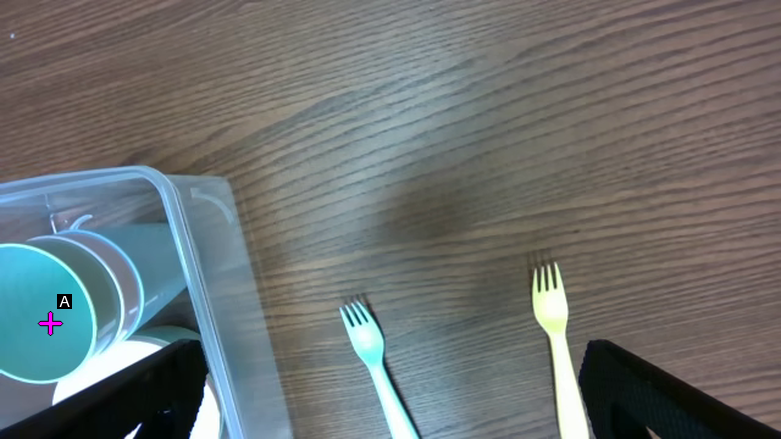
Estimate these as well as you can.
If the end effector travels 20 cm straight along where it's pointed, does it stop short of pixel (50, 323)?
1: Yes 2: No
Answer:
2
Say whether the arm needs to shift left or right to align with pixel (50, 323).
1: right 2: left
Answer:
2
